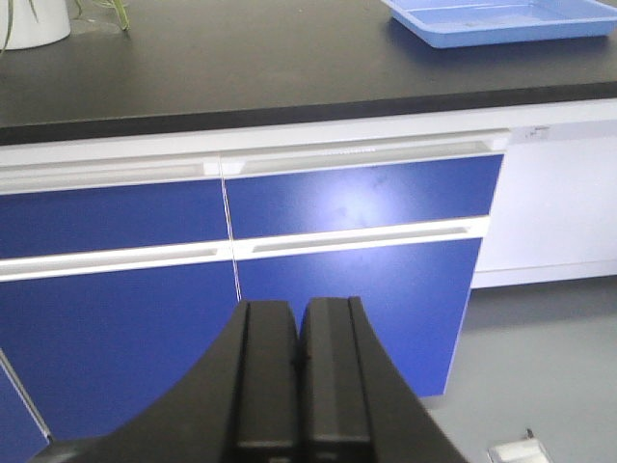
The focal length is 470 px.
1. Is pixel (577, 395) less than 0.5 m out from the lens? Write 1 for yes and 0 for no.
0
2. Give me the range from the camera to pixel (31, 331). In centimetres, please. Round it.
74 cm
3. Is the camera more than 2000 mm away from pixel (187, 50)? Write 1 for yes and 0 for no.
0
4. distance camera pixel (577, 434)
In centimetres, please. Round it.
99 cm
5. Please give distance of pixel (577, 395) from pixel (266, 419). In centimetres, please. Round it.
122 cm
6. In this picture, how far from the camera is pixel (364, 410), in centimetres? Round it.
8 cm
